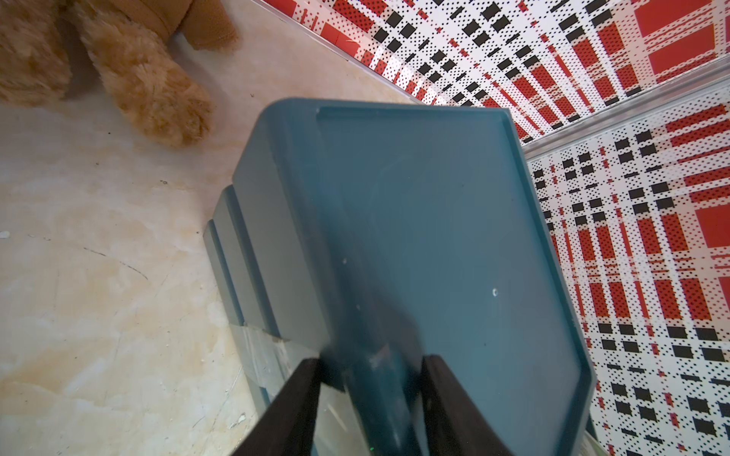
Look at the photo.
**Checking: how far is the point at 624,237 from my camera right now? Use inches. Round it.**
It's 22 inches away.

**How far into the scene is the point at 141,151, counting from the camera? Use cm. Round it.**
Approximately 24 centimetres.

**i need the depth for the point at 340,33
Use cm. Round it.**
The point at 340,33 sits about 44 centimetres away.

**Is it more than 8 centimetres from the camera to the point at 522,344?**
yep

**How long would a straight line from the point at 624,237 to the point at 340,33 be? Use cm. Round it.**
They're about 70 centimetres apart.

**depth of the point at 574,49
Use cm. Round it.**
I'd say 45 centimetres.

